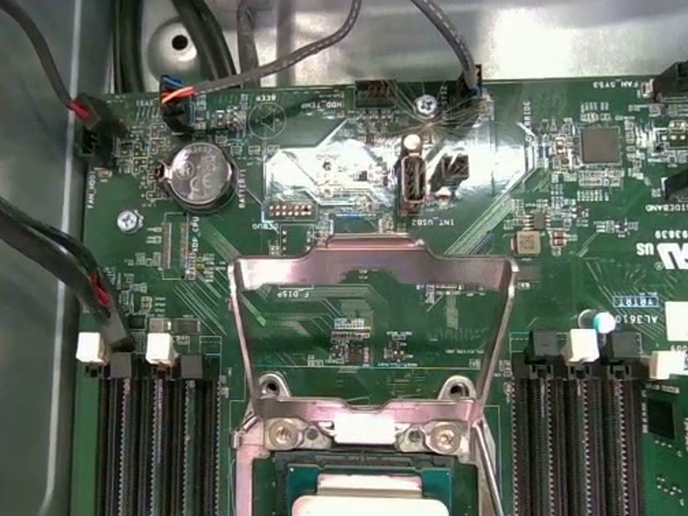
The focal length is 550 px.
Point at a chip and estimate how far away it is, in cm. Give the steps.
Pixel: (601, 141)
Endpoints: (580, 146), (619, 146)
Apparent size = 619 − 580 = 39 px
True size ≈ 1.1 cm
Depth = focal length × true size ÷ apparent size = 550 × 1.1 ÷ 39 = 15.5 cm
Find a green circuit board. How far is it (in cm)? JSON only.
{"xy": [546, 172], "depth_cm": 16.4}
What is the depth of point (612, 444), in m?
0.150
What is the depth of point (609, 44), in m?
0.180
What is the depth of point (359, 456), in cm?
15.5
